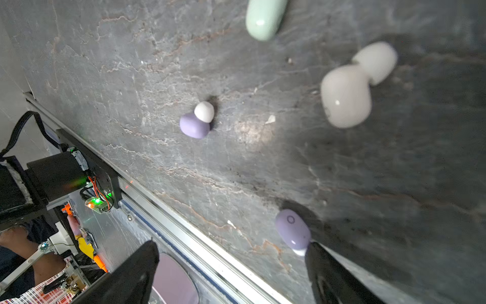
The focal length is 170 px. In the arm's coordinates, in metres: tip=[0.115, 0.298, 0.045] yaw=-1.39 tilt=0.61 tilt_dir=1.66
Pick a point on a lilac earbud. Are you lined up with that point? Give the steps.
Lilac earbud: at (292, 229)
Going straight down, the gripper lands at: (259, 210)
Offset right in the image ≈ 0.026 m
Offset up in the image ≈ 0.007 m, after correcting for the viewing angle (in raw pixels, the point is below the landing spot)
Image right, in the arm's axes = (cos(yaw), sin(yaw)) = (cos(-1.39), sin(-1.39)) = (0.180, -0.984)
Image up, in the arm's axes = (-sin(yaw), cos(yaw)) = (0.984, 0.180)
Move = offset right × image right + offset up × image up = 0.026 × (0.180, -0.984) + 0.007 × (0.984, 0.180) = (0.012, -0.024) m
New position = tip + move = (0.115, 0.298) + (0.012, -0.024) = (0.127, 0.274) m
Distance to move = √(0.012² + (-0.024)²) = 0.027 m
Lined up (within 0.02 m)? 0.027 ≥ 0.02, so no
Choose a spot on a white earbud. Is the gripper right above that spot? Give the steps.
White earbud: at (345, 84)
Going straight down, the gripper lands at: (259, 210)
Offset right in the image ≈ 0.035 m
Offset up in the image ≈ 0.080 m
Image right, in the arm's axes = (cos(yaw), sin(yaw)) = (cos(-1.39), sin(-1.39)) = (0.180, -0.984)
Image up, in the arm's axes = (-sin(yaw), cos(yaw)) = (0.984, 0.180)
Move = offset right × image right + offset up × image up = 0.035 × (0.180, -0.984) + 0.080 × (0.984, 0.180) = (0.085, -0.020) m
New position = tip + move = (0.115, 0.298) + (0.085, -0.020) = (0.200, 0.278) m
Distance to move = √(0.085² + (-0.020)²) = 0.087 m
Lined up (within 0.02 m)? 0.087 ≥ 0.02, so no
